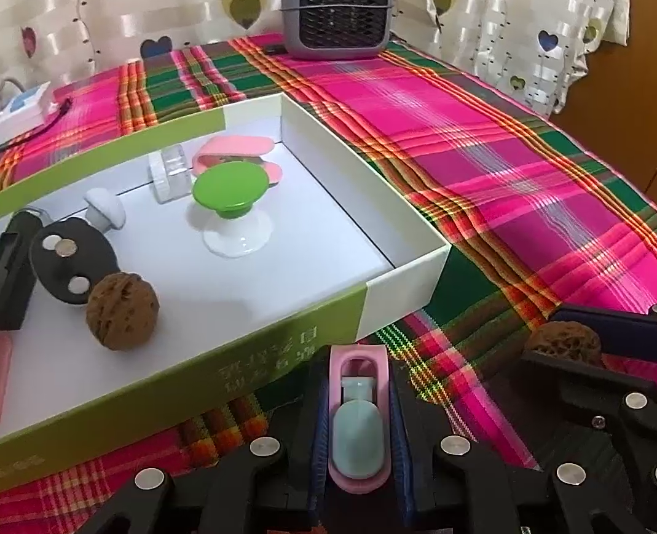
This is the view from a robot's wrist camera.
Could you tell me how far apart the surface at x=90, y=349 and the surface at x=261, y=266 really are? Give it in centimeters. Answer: Roughly 8.4 cm.
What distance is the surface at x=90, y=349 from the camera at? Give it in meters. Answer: 0.132 m from the camera.
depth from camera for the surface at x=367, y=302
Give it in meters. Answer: The depth is 0.123 m.
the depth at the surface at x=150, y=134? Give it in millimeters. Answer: Somewhere near 183 mm.
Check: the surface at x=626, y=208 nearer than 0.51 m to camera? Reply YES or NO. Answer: YES.
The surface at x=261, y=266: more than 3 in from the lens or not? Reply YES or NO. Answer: YES.
